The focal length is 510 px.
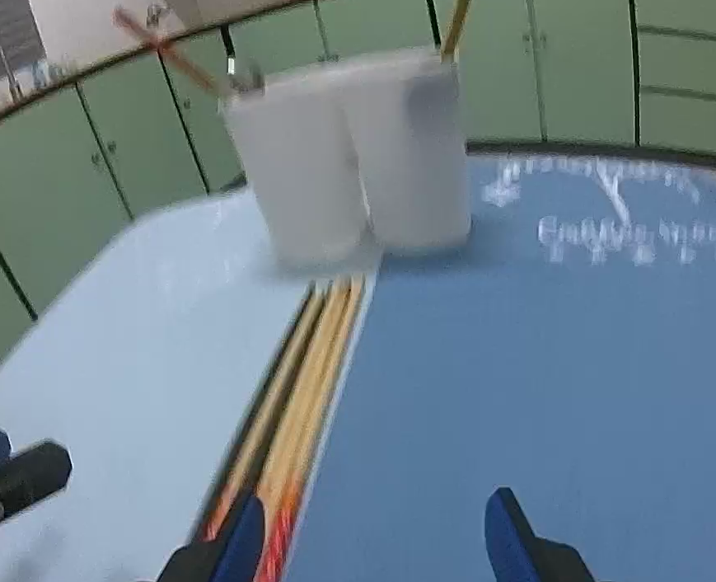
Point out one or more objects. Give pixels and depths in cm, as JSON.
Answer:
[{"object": "dark blue mat", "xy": [581, 415], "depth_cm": 19.2}]

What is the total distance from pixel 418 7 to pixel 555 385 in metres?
1.88

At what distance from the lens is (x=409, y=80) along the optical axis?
0.875 ft

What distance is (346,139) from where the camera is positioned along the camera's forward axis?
0.30 metres

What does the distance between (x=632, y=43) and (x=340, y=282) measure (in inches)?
68.40

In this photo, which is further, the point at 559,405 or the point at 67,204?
the point at 67,204

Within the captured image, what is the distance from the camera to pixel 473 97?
184.1cm

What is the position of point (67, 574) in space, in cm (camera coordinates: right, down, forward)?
(-13.5, 12.1, 17.4)

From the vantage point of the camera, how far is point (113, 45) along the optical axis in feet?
6.78

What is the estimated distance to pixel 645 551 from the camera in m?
0.14

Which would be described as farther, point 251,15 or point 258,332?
point 251,15

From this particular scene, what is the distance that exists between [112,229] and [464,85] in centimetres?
138.4

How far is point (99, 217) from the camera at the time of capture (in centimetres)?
153.6

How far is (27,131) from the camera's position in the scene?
126.2 cm

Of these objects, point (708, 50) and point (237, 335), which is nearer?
point (237, 335)

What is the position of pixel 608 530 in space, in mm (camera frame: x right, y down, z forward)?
(88, 81, 146)

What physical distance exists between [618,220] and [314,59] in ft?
6.40

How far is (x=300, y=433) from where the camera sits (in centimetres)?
21.4
